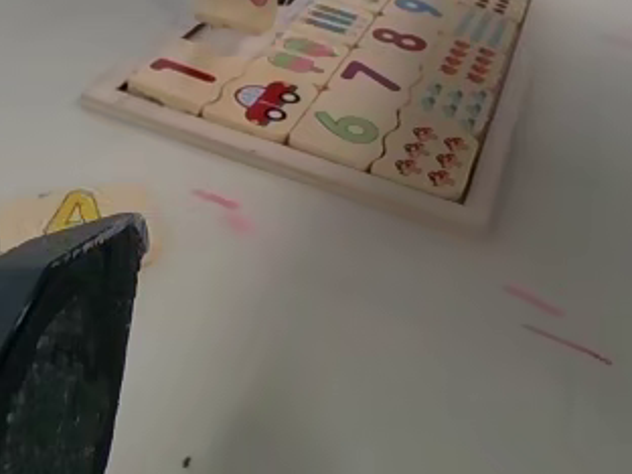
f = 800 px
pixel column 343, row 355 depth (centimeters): 18.3
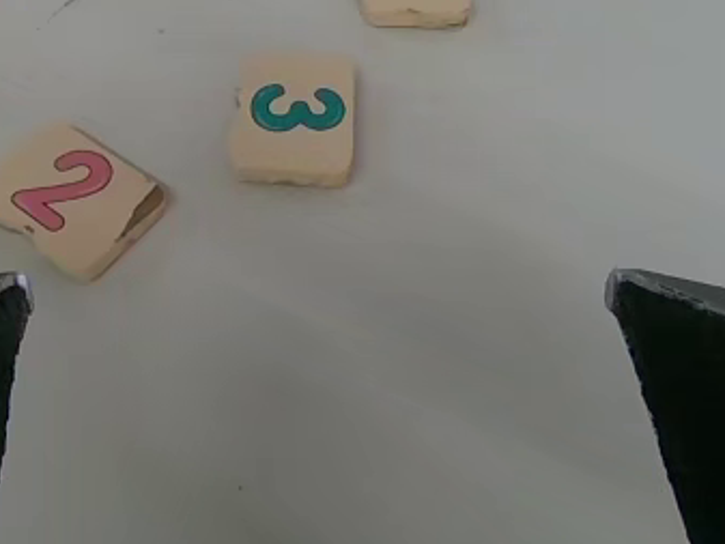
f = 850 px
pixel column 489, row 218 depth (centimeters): 18.2
